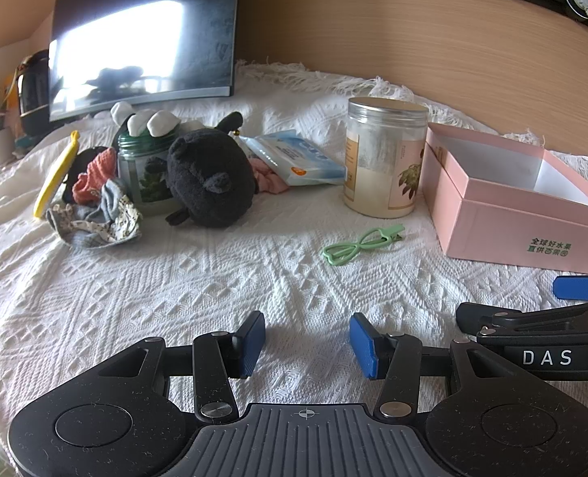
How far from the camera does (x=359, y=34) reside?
0.393 meters

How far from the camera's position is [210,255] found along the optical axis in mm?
222

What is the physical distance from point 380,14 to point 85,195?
46.6 centimetres

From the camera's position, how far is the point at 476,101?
1.187ft

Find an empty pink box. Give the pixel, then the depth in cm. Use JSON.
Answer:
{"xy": [524, 201], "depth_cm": 17.3}

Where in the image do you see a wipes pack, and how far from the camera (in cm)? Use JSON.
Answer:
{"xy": [300, 158], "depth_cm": 32.4}

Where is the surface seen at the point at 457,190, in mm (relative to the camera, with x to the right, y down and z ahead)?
(120, -37, 201)

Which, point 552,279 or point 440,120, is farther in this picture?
point 440,120

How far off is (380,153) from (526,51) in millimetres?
338

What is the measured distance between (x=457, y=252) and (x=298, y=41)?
1.406ft

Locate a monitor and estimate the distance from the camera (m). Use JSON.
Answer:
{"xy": [142, 45], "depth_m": 0.422}

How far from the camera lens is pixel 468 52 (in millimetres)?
330

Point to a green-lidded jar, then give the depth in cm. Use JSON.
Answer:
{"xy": [141, 171], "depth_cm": 24.7}

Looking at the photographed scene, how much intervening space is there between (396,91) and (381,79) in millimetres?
27

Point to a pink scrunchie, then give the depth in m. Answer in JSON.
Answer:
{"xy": [270, 181], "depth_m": 0.305}

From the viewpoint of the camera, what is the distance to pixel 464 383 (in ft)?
0.207

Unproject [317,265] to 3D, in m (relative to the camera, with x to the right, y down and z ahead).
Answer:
(0.016, 0.018, 0.210)

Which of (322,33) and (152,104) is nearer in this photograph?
(322,33)

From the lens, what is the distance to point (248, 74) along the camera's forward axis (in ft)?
1.473

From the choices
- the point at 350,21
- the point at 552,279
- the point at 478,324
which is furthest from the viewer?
the point at 350,21

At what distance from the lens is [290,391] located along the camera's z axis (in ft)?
0.429

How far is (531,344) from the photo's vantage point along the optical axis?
8.3 centimetres

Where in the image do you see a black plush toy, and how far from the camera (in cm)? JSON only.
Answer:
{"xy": [208, 177], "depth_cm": 22.3}
